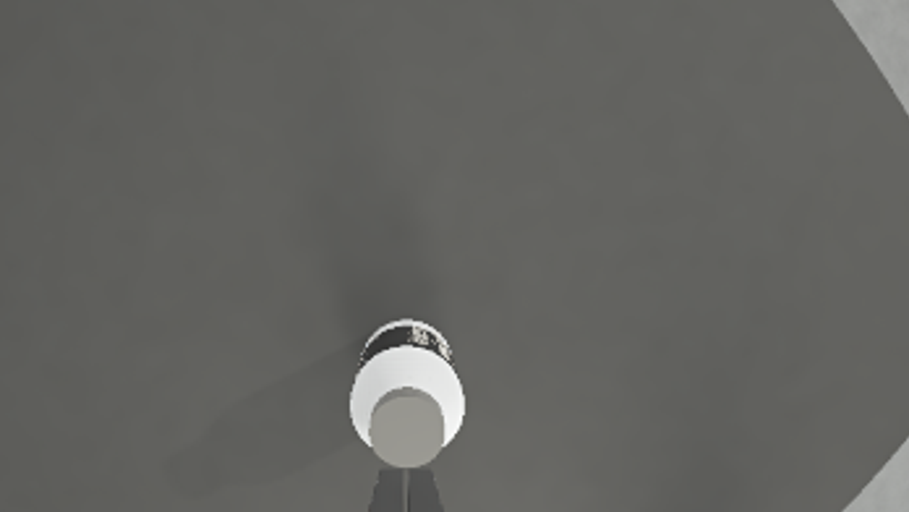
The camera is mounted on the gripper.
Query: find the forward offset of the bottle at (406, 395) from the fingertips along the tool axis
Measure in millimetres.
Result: ~107 millimetres
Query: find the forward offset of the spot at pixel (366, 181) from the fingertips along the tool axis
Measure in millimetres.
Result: ~211 millimetres
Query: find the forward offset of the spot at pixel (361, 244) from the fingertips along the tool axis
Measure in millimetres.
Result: ~211 millimetres
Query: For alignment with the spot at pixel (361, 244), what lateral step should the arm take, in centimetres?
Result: 2.3 centimetres left
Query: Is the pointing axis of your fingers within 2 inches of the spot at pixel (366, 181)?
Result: no
